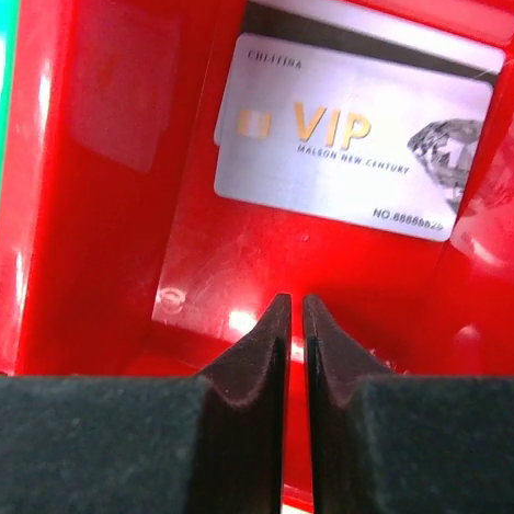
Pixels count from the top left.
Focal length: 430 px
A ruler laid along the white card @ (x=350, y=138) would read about 85 millimetres.
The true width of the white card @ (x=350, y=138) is 53 millimetres.
